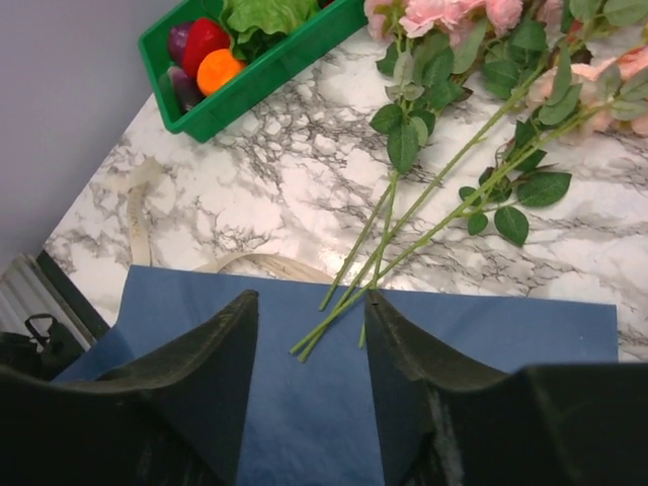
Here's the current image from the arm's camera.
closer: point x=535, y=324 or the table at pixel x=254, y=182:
point x=535, y=324
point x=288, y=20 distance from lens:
50.5 cm
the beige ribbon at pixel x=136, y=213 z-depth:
61.0 cm
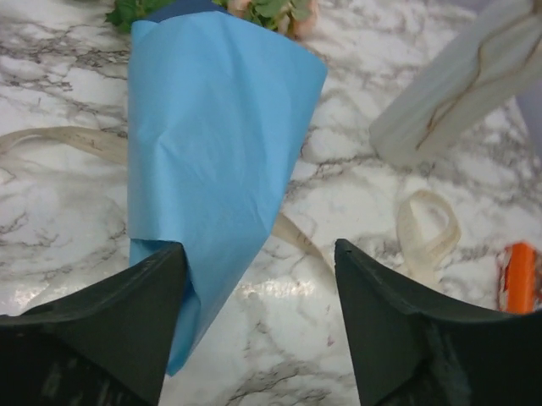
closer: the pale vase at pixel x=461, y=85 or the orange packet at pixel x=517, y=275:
the pale vase
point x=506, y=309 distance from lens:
38.6 cm
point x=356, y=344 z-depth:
11.6 cm
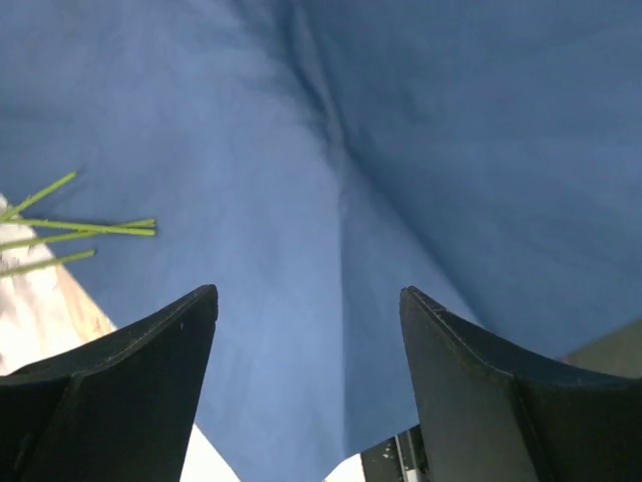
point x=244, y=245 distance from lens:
35.2 cm
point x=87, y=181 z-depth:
33.7 cm
